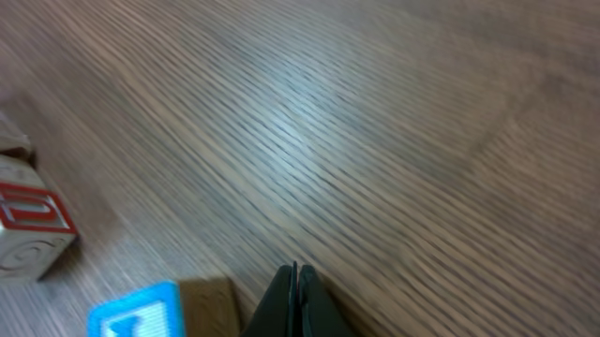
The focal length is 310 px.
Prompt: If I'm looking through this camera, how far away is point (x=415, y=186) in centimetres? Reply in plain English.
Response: 9.9 centimeters or so.

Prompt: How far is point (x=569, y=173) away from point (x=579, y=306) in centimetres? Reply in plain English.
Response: Best guess: 3.6 centimeters.

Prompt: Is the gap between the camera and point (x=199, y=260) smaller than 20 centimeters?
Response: yes

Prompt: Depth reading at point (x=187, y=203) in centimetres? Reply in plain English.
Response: About 12.4 centimeters from the camera.

